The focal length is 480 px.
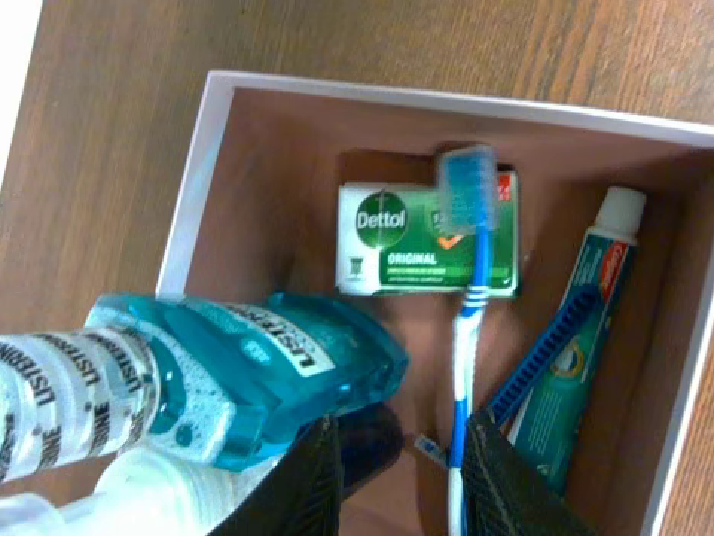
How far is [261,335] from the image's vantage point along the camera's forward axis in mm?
166

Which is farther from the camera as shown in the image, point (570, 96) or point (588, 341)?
point (570, 96)

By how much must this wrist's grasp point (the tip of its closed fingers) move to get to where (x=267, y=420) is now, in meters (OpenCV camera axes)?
(-0.034, 0.010, 0.047)

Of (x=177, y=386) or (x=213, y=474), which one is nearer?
(x=177, y=386)

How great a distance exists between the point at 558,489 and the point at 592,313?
8.2cm

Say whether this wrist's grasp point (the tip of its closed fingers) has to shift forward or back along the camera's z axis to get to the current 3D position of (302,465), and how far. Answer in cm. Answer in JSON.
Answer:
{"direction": "back", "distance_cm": 2.1}

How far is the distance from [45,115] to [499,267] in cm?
37.4

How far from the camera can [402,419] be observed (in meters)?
0.250

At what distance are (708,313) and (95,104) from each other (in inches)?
15.80

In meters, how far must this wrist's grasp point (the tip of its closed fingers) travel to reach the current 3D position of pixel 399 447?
0.164

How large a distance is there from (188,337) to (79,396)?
0.115 feet

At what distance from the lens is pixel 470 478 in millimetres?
83

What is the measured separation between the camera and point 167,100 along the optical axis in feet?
1.117

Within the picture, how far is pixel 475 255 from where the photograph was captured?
0.688ft

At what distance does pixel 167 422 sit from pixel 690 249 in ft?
0.575

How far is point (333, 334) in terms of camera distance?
0.209 m

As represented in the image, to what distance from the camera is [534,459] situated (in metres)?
0.209

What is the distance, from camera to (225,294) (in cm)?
24.4

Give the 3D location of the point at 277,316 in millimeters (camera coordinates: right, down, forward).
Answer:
(-31, 19, 195)

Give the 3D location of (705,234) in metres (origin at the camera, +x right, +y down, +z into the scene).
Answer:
(0.108, -0.010, 0.139)

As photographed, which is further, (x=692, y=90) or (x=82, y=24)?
(x=82, y=24)

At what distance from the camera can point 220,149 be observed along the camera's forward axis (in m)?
0.213

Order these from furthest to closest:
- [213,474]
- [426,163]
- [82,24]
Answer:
[82,24]
[426,163]
[213,474]

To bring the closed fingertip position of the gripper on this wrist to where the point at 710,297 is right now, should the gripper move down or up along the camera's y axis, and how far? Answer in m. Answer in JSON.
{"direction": "up", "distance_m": 0.026}

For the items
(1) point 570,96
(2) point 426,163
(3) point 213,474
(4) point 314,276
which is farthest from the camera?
(4) point 314,276

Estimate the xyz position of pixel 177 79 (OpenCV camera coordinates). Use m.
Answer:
(-0.120, -0.127, 0.337)

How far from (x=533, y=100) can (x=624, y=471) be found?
17.6cm
